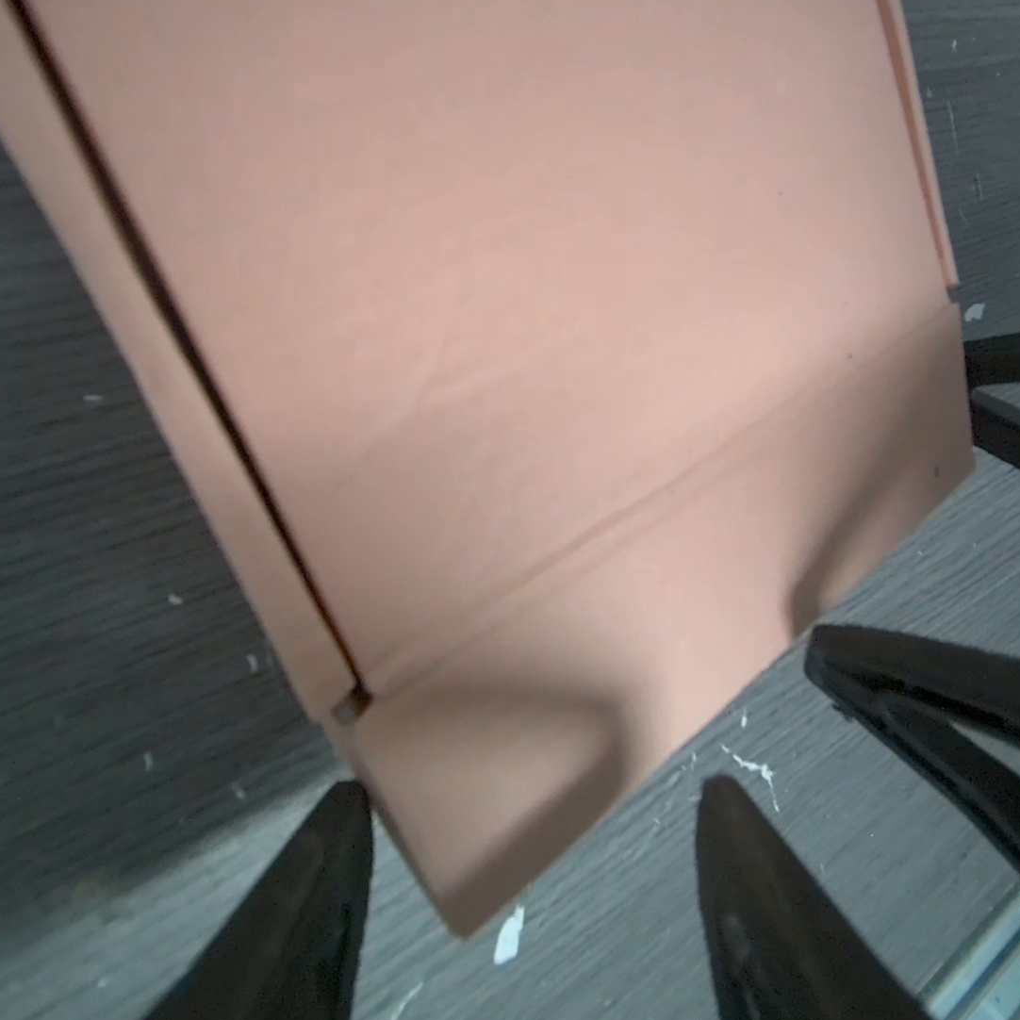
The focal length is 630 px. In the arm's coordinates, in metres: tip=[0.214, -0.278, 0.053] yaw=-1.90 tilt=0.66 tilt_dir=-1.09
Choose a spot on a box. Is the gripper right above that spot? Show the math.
Box: at (489, 202)
Spot straight below the gripper: (520, 821)
Offset right in the image ≈ -0.009 m
Offset up in the image ≈ 0.084 m
Image right, in the arm's axes = (cos(yaw), sin(yaw)) = (cos(-1.90), sin(-1.90)) = (-0.323, -0.946)
Image up, in the arm's axes = (-sin(yaw), cos(yaw)) = (0.946, -0.323)
Move = offset right × image right + offset up × image up = -0.009 × (-0.323, -0.946) + 0.084 × (0.946, -0.323) = (0.082, -0.019) m
Goal = tip + move = (0.214, -0.278) + (0.082, -0.019) = (0.296, -0.297) m
Distance to move = √(0.082² + (-0.019)²) = 0.084 m
Lined up (within 0.02 m)? 0.084 ≥ 0.02, so no
